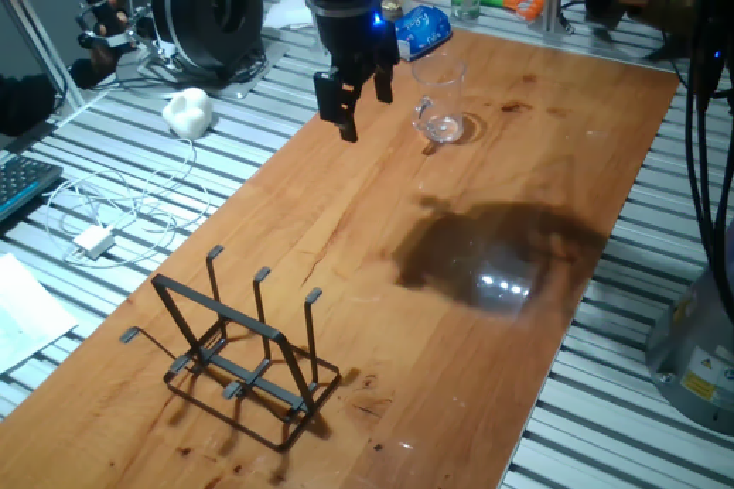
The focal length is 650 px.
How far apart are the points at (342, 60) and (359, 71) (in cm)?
2.8
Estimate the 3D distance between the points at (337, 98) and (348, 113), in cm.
3.6
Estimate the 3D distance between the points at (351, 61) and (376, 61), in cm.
4.4
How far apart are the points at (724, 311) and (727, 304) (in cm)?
0.8
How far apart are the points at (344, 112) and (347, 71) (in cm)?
4.7
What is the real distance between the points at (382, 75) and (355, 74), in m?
0.08
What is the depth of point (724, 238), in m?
0.69
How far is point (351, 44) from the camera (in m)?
0.72
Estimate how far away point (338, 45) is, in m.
0.72
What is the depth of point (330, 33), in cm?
71.4
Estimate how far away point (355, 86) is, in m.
0.76
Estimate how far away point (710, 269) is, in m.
0.70
